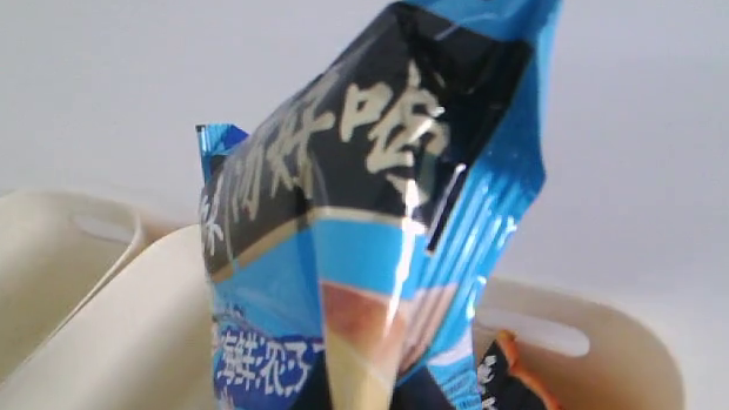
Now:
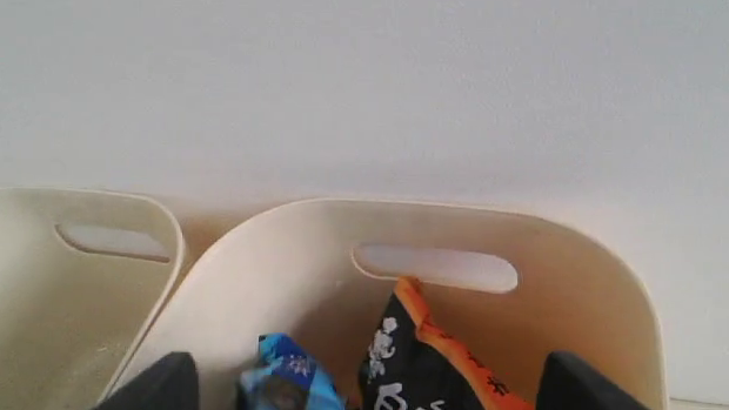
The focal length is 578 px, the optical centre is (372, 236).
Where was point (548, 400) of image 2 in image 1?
on the gripper
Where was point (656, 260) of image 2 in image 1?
[687, 351]
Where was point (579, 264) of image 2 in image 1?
[635, 345]
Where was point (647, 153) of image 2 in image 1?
[690, 283]
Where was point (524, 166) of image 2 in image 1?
[608, 275]
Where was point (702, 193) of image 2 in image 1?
[722, 313]
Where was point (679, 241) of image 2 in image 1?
[704, 341]
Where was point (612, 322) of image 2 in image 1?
[653, 386]
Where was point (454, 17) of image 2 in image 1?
[584, 189]
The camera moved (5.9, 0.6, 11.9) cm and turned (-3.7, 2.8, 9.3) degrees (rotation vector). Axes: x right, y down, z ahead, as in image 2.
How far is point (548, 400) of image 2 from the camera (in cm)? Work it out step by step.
Match in image 1: it moves with the camera, so can't triangulate
Depth by eye ≈ 10.1 cm
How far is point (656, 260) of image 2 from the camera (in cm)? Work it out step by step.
Match in image 1: (687, 351)
Lens distortion: small
Corrected for the turn = (687, 351) rotated by (3.7, -2.8, -9.3) degrees = (660, 262)
Parallax in x = 660 - 656 = 4 px, too small to triangulate
Depth by eye ≈ 22.8 cm
